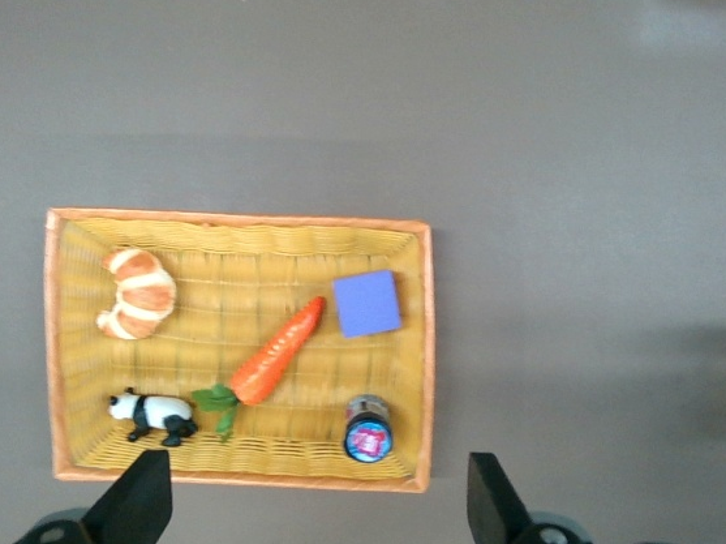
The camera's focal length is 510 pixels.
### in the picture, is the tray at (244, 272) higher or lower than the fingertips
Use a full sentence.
The tray at (244, 272) is higher in the picture.

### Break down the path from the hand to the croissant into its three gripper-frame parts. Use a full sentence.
The gripper-frame move from the fingertips to the croissant is 20.4 cm to the left, 2.3 cm up and 36.3 cm forward.

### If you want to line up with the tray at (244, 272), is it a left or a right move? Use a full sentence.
The lateral correction needed for the tray is to the left.

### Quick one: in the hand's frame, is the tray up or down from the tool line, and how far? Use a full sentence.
In the wrist camera image, the vertical offset of the tray from the gripper's pointing line is 4.8 cm up.

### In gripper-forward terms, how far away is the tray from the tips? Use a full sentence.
In the pointing direction, the distance still to close between the jaws and the tray is 41.4 cm.

